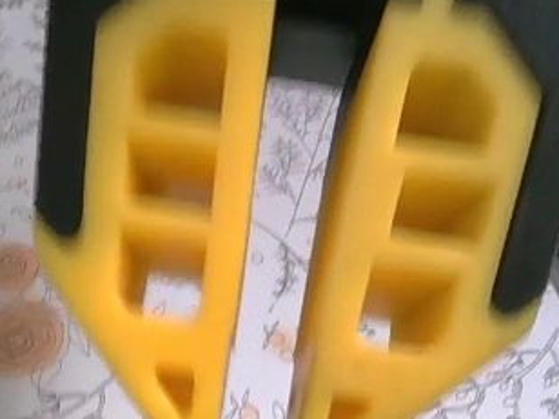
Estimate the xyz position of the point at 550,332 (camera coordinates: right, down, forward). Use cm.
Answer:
(12.6, 5.8, 33.3)

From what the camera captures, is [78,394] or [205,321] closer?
[205,321]

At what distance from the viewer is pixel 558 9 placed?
0.279 ft

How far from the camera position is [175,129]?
84mm

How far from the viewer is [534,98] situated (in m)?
0.09

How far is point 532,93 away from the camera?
3.37 inches

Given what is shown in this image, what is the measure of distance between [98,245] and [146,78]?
0.02m

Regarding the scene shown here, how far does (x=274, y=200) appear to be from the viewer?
1.221 ft

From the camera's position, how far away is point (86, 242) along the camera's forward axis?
0.09 metres

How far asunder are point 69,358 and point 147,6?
23.2 cm

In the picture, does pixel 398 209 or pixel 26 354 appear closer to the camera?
pixel 398 209

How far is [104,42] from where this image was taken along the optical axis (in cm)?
8.4

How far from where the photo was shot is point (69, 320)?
11.82 inches

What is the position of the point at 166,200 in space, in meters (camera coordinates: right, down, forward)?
(-0.016, -0.001, 0.097)

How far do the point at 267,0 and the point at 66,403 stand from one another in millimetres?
228

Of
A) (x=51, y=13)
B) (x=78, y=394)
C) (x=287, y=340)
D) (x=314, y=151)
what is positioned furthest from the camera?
(x=314, y=151)

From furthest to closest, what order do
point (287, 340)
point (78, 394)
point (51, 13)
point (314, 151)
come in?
point (314, 151)
point (287, 340)
point (78, 394)
point (51, 13)

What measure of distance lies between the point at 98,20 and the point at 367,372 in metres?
0.05

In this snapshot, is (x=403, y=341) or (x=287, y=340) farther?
(x=287, y=340)

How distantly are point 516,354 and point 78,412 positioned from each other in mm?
194

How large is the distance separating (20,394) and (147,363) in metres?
0.21

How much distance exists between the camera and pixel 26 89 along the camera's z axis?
413 mm

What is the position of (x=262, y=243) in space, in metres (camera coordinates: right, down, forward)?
(-0.009, 0.018, 0.349)
